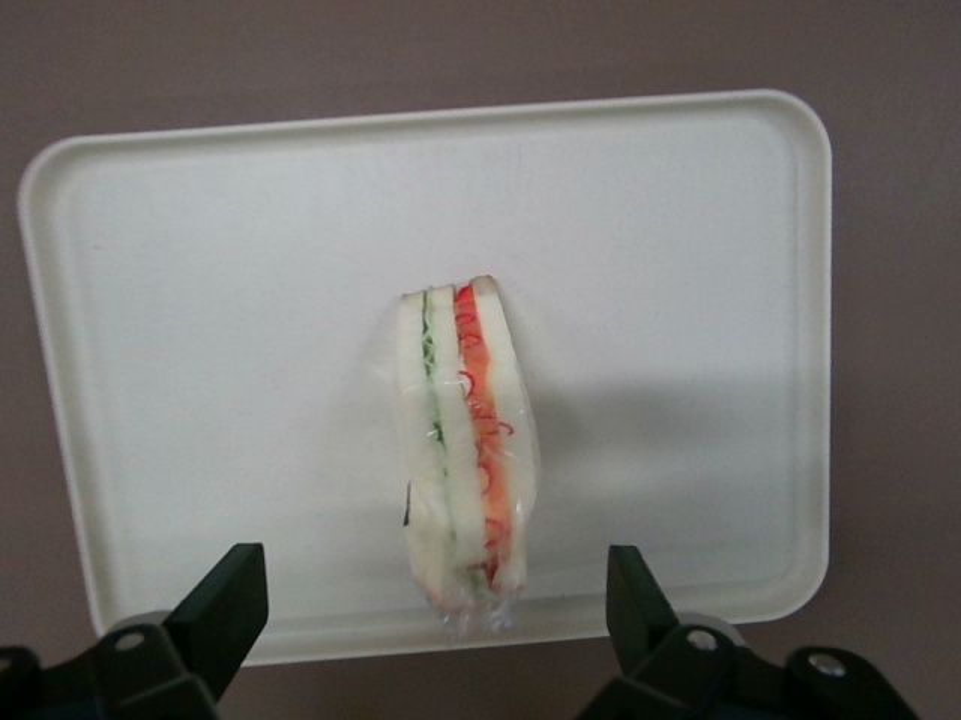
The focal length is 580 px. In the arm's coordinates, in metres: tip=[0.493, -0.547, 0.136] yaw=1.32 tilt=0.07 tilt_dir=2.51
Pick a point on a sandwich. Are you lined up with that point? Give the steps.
Sandwich: at (457, 450)
Spot straight below the gripper: (447, 498)
Gap right in the picture ≈ 0.004 m
Gap up in the picture ≈ 0.016 m
Picture right, in the arm's axes = (cos(yaw), sin(yaw)) = (cos(1.32), sin(1.32)) = (0.248, 0.969)
Picture up, in the arm's axes = (-sin(yaw), cos(yaw)) = (-0.969, 0.248)
Move = gap right × picture right + gap up × picture up = 0.004 × (0.248, 0.969) + 0.016 × (-0.969, 0.248) = (-0.015, 0.008) m
Target = tip + move = (0.493, -0.547) + (-0.015, 0.008) = (0.478, -0.539) m
Distance to move = √((-0.015)² + 0.008²) = 0.017 m
Lined up (within 0.02 m)? 0.017 < 0.02, so yes
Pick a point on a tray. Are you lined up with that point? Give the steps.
Tray: at (180, 299)
Spot straight below the gripper: (447, 498)
Gap right in the picture ≈ -0.130 m
Gap up in the picture ≈ 0.074 m
Picture right, in the arm's axes = (cos(yaw), sin(yaw)) = (cos(1.32), sin(1.32)) = (0.248, 0.969)
Picture up, in the arm's axes = (-sin(yaw), cos(yaw)) = (-0.969, 0.248)
Move = gap right × picture right + gap up × picture up = -0.130 × (0.248, 0.969) + 0.074 × (-0.969, 0.248) = (-0.104, -0.108) m
Target = tip + move = (0.493, -0.547) + (-0.104, -0.108) = (0.389, -0.655) m
Distance to move = √((-0.104)² + (-0.108)²) = 0.150 m
Lined up (within 0.02 m)? 0.150 ≥ 0.02, so no
